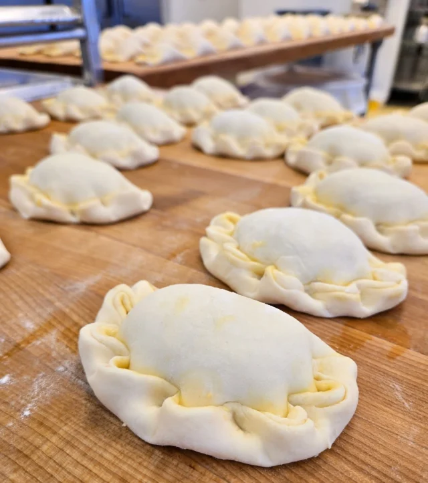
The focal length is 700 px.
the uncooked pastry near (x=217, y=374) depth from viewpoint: 13 in
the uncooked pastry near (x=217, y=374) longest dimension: 5 in
